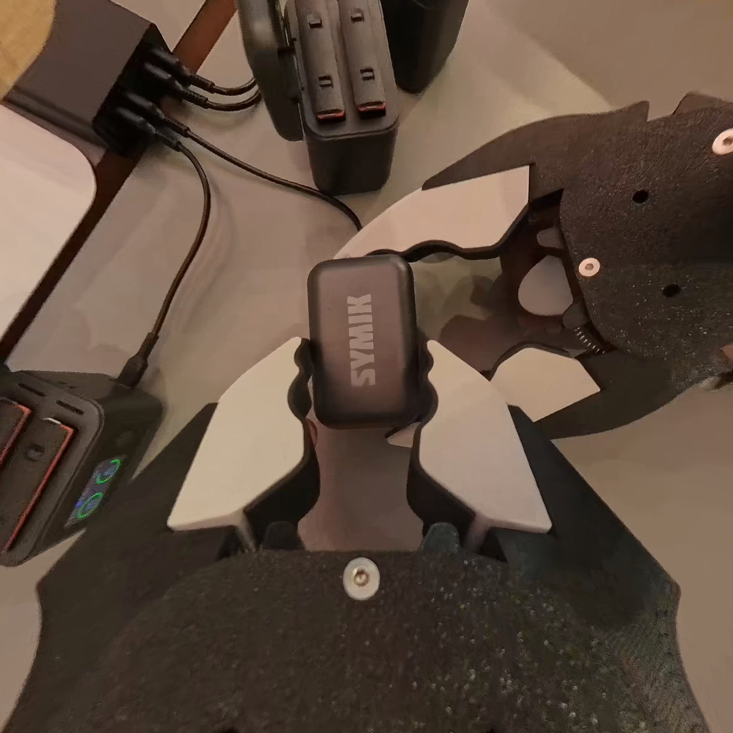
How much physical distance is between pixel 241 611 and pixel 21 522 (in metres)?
0.149

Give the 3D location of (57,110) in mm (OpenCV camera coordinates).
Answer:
(-166, -137, 165)

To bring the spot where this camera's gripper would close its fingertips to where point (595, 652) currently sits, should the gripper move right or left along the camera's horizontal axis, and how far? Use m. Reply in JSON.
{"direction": "right", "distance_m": 0.033}

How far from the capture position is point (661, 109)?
8.23 inches

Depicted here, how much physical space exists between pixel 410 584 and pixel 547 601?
0.021 metres

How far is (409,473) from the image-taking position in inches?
3.02

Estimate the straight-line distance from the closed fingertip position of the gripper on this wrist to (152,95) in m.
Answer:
0.205

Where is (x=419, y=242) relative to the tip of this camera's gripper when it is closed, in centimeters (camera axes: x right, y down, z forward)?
(2.4, -4.4, -1.2)

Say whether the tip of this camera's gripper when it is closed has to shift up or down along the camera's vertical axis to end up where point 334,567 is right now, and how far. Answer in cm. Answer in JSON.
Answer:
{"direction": "down", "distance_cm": 4.2}

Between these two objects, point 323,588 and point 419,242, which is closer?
point 323,588

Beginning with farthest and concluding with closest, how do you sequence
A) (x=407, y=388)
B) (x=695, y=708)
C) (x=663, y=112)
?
(x=663, y=112), (x=407, y=388), (x=695, y=708)

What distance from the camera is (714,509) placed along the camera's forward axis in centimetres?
19.8

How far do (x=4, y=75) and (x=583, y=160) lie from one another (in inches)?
7.53

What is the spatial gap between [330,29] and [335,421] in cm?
18.0

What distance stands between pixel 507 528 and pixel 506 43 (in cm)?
29.5

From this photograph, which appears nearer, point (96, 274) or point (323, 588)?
point (323, 588)

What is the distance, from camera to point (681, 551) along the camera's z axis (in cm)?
19.6

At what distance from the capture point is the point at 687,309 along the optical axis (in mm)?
93

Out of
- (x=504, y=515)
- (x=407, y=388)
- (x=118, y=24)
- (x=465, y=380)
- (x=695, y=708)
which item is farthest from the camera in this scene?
(x=118, y=24)

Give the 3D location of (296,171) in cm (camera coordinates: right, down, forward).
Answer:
(-4.4, -12.3, 19.5)

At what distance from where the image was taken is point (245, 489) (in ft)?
0.217

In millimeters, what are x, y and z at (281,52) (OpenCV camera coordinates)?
(-42, -155, 151)

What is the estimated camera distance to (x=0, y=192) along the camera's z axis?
0.179 meters

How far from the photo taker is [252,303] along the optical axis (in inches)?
7.44

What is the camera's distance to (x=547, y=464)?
0.074 metres

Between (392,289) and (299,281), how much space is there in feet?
0.274

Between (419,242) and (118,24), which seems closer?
(419,242)
